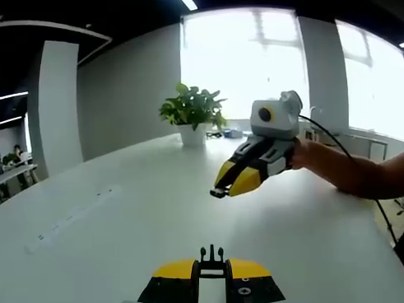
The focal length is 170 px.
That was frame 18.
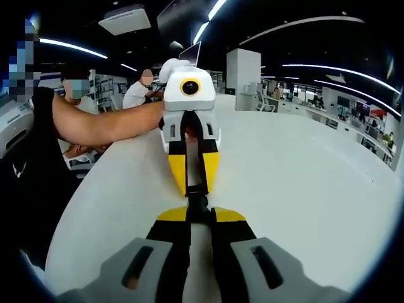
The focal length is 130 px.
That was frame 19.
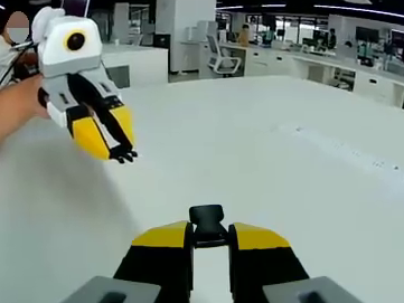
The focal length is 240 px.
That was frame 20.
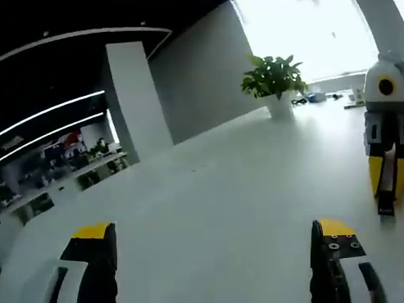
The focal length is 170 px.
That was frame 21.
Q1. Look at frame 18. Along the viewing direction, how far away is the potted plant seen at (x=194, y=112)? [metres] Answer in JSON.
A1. {"result_m": 0.86}

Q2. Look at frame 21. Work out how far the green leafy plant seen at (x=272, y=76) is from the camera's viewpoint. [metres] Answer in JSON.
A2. {"result_m": 0.75}

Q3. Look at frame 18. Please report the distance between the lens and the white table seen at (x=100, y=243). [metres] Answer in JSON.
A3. {"result_m": 0.21}

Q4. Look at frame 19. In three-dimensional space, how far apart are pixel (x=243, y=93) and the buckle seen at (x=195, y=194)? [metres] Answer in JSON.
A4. {"result_m": 4.90}

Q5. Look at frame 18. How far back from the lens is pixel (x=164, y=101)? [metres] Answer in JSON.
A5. {"result_m": 2.49}

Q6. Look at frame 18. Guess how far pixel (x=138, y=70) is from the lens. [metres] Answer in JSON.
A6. {"result_m": 2.49}

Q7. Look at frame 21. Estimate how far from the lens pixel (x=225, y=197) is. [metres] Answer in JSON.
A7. {"result_m": 0.29}

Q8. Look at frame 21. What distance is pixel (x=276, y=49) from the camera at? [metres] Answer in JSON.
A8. {"result_m": 1.93}

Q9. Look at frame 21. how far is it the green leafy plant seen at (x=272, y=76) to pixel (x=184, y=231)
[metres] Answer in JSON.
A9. {"result_m": 0.80}

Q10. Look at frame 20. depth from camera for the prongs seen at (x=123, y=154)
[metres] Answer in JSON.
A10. {"result_m": 0.21}

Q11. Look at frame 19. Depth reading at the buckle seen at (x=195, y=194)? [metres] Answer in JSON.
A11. {"result_m": 0.14}

